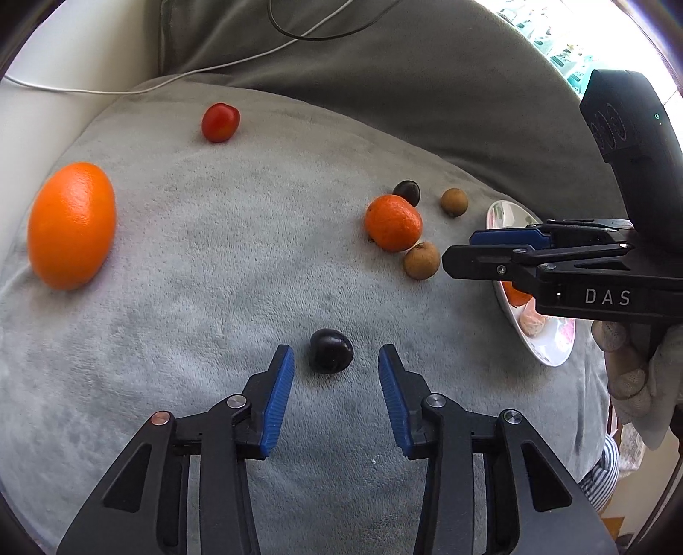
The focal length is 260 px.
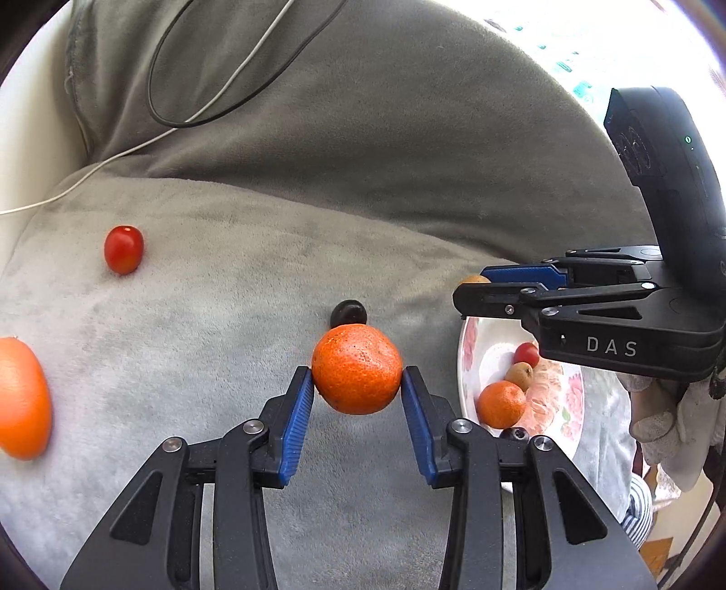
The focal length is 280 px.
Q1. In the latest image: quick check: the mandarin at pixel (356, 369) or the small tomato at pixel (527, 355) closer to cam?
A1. Looks like the mandarin.

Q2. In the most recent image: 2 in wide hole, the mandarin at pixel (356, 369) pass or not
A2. yes

